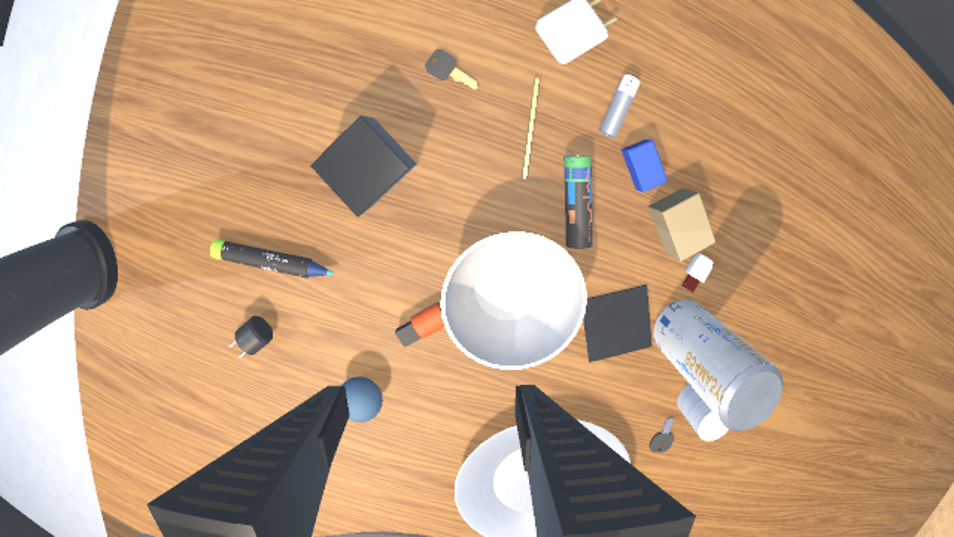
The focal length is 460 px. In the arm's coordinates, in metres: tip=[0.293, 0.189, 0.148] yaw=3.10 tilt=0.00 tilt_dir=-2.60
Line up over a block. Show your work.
Block: pixel (362, 164)
Going straight down, the gripper lands at: (450, 241)
Error right in the picture ~ -0.056 m
Error up in the picture ~ 0.065 m
Picture right, in the arm's axes = (cos(yaw), sin(yaw)) = (cos(3.10), sin(3.10)) = (-0.999, 0.042)
Picture up, in the arm's axes = (-sin(yaw), cos(yaw)) = (-0.042, -0.999)
Move = error right * picture right + error up * picture up = -0.056 * (-0.999, 0.042) + 0.065 * (-0.042, -0.999) = (0.053, -0.067) m
Target = tip + move = (0.293, 0.189) + (0.053, -0.067) = (0.346, 0.122) m
Length of the move = sqrt(0.053**2 + (-0.067)**2) = 0.085 m
Lined up before the move (within 0.02 m)? 0.085 >= 0.02, so no
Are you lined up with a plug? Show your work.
Plug: pixel (421, 325)
Going straight down, the gripper lands at: (450, 241)
Error right in the picture ~ -0.023 m
Error up in the picture ~ -0.064 m
Picture right, in the arm's axes = (cos(yaw), sin(yaw)) = (cos(3.10), sin(3.10)) = (-0.999, 0.042)
Picture up, in the arm's axes = (-sin(yaw), cos(yaw)) = (-0.042, -0.999)
Move = error right * picture right + error up * picture up = -0.023 * (-0.999, 0.042) + (-0.064) * (-0.042, -0.999) = (0.026, 0.063) m
Target = tip + move = (0.293, 0.189) + (0.026, 0.063) = (0.319, 0.252) m
Length of the move = sqrt(0.026**2 + 0.063**2) = 0.068 m
Lined up (within 0.02 m)? 0.068 >= 0.02, so no
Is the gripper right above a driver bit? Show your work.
Driver bit: pixel (529, 127)
Going straight down, the gripper lands at: (450, 241)
Error right in the picture ~ 0.061 m
Error up in the picture ~ 0.089 m
Picture right, in the arm's axes = (cos(yaw), sin(yaw)) = (cos(3.10), sin(3.10)) = (-0.999, 0.042)
Picture up, in the arm's axes = (-sin(yaw), cos(yaw)) = (-0.042, -0.999)
Move = error right * picture right + error up * picture up = 0.061 * (-0.999, 0.042) + 0.089 * (-0.042, -0.999) = (-0.065, -0.086) m
Target = tip + move = (0.293, 0.189) + (-0.065, -0.086) = (0.228, 0.103) m
Length of the move = sqrt((-0.065)**2 + (-0.086)**2) = 0.108 m
Lined up (within 0.02 m)? 0.108 >= 0.02, so no
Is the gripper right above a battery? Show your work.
Battery: pixel (577, 200)
Going straight down, the gripper lands at: (450, 241)
Error right in the picture ~ 0.096 m
Error up in the picture ~ 0.034 m
Picture right, in the arm's axes = (cos(yaw), sin(yaw)) = (cos(3.10), sin(3.10)) = (-0.999, 0.042)
Picture up, in the arm's axes = (-sin(yaw), cos(yaw)) = (-0.042, -0.999)
Move = error right * picture right + error up * picture up = 0.096 * (-0.999, 0.042) + 0.034 * (-0.042, -0.999) = (-0.097, -0.030) m
Target = tip + move = (0.293, 0.189) + (-0.097, -0.030) = (0.196, 0.159) m
Length of the move = sqrt((-0.097)**2 + (-0.030)**2) = 0.102 m
Lined up (within 0.02 m)? 0.102 >= 0.02, so no
